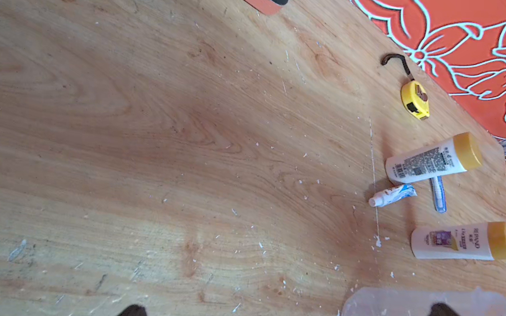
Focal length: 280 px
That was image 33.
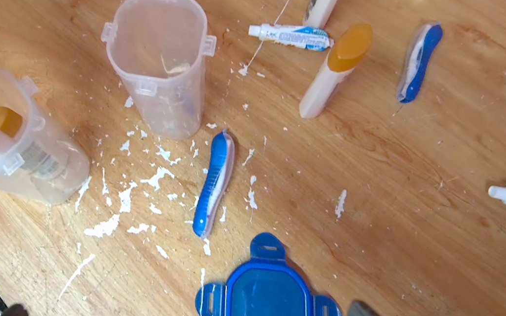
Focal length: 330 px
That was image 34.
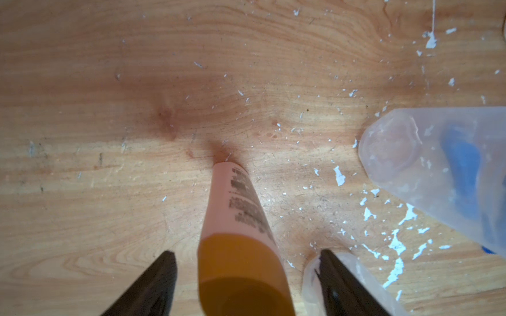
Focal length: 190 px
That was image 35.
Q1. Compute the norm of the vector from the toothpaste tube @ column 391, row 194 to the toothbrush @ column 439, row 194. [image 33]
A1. 0.152m

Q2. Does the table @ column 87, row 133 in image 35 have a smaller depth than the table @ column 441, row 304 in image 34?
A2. yes

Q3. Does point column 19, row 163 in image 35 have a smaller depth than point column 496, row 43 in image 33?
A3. yes

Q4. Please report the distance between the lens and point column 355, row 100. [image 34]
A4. 0.401m

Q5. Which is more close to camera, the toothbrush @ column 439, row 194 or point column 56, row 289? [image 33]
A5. point column 56, row 289

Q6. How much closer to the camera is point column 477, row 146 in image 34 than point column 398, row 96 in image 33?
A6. 0.066m

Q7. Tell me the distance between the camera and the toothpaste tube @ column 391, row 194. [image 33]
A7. 0.361m

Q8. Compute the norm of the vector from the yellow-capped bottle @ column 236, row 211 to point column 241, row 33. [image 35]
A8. 0.131m

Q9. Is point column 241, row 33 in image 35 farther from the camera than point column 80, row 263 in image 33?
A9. no

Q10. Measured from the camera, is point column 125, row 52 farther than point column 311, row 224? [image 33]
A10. no

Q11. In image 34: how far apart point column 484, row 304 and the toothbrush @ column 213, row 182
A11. 0.268m

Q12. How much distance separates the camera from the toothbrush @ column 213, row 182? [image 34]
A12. 0.340m

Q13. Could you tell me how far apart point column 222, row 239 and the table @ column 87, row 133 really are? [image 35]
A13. 0.152m

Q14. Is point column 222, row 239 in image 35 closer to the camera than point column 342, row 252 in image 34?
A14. yes

